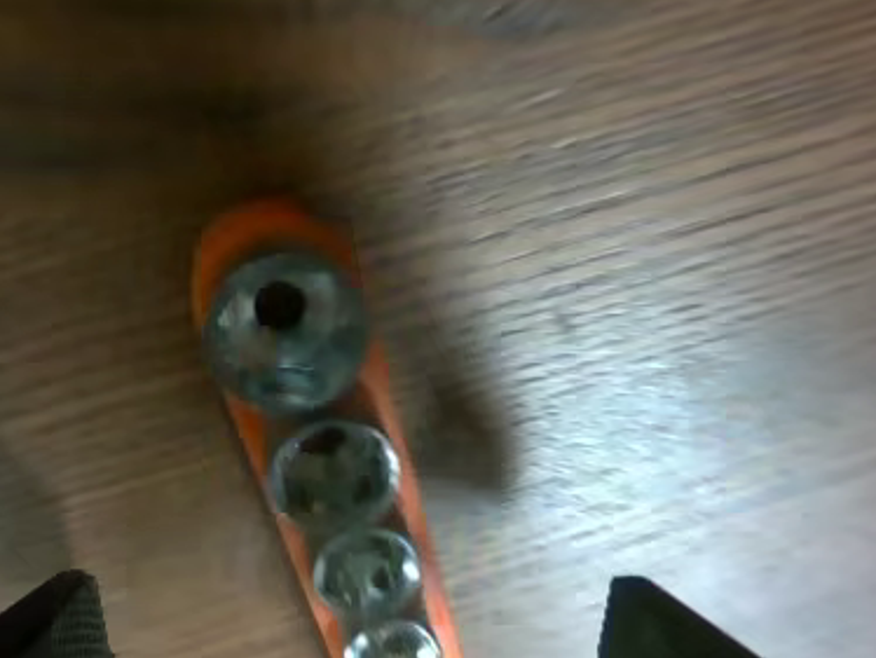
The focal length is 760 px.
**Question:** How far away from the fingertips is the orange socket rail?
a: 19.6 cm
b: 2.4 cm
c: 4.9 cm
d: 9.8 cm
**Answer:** c

